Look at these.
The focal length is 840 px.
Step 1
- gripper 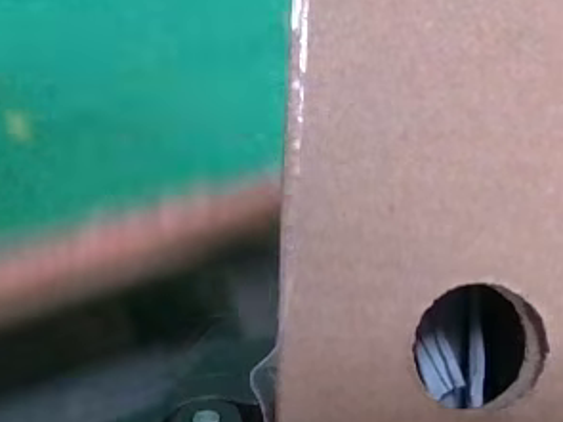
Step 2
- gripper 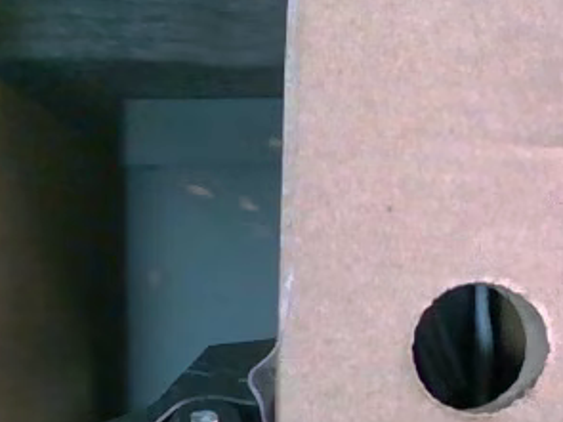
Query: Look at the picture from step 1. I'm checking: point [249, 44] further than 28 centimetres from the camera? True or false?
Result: true
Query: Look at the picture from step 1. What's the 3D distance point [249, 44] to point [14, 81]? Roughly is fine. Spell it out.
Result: sixteen centimetres
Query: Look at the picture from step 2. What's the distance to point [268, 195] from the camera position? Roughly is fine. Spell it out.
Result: fifty-two centimetres
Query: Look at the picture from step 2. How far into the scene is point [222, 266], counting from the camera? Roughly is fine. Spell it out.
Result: fifty-two centimetres
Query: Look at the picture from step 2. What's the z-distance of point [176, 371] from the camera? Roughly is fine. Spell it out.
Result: fifty-two centimetres
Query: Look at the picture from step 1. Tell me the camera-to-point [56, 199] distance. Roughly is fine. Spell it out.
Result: fifty-seven centimetres
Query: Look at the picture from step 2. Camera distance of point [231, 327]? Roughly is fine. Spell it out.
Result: fifty-two centimetres
